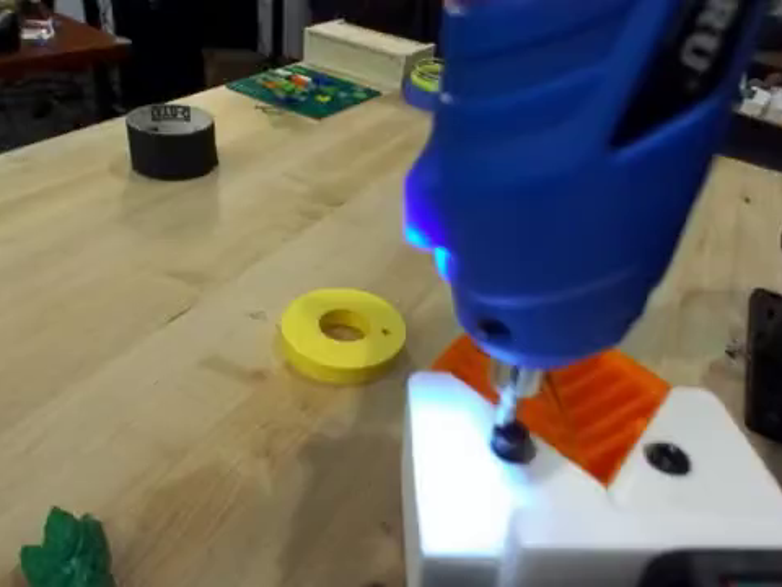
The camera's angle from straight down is 55 deg.
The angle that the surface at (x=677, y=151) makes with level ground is 86 deg.
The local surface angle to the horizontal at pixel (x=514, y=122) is 82 deg.
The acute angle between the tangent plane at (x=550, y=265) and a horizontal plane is 85 deg.
